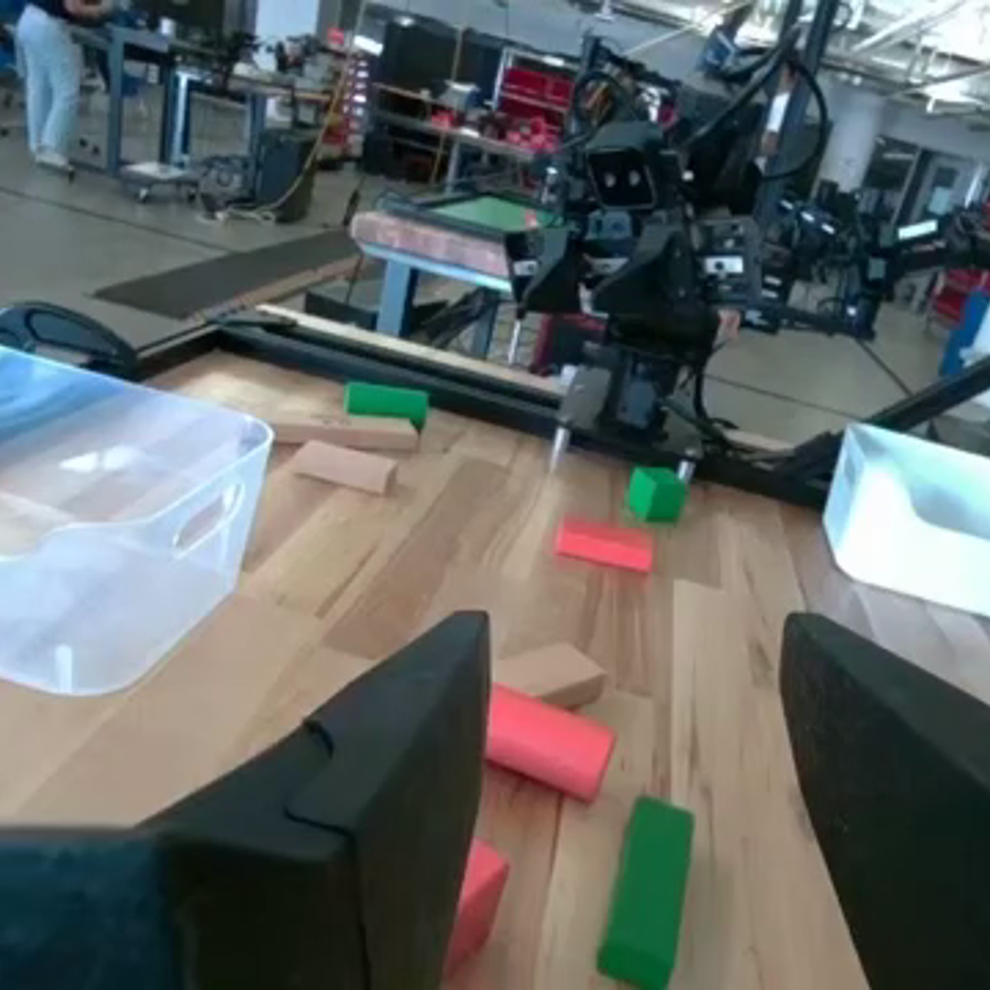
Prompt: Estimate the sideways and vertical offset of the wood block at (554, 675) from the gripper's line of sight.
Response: left by 0.018m, down by 0.159m

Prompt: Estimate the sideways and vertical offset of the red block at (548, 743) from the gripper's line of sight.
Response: left by 0.019m, down by 0.154m

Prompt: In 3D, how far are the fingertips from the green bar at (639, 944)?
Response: 0.213m

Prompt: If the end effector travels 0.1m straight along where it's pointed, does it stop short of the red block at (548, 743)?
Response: yes

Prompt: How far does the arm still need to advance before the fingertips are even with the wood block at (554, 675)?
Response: 0.263m

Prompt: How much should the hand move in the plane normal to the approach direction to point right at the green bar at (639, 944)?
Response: right by 0.012m, down by 0.174m

